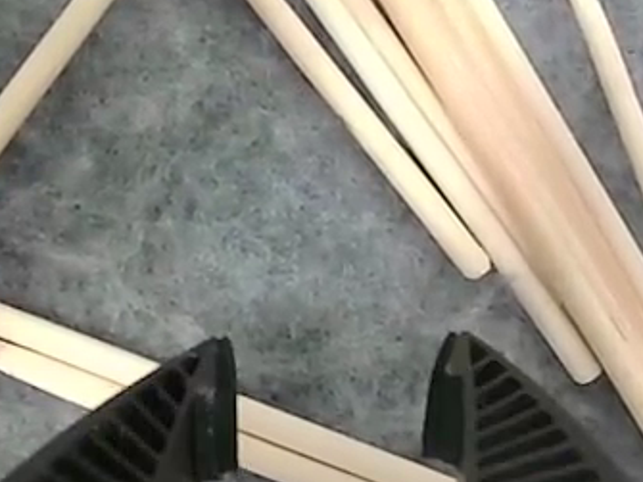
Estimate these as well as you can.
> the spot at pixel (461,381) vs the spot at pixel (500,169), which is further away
spot at pixel (500,169)
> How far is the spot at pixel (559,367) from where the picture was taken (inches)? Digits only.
6.6
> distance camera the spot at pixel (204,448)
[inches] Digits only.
4.6
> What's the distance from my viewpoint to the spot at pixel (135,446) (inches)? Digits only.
4.2
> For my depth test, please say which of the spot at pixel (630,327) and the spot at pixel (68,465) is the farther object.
spot at pixel (630,327)
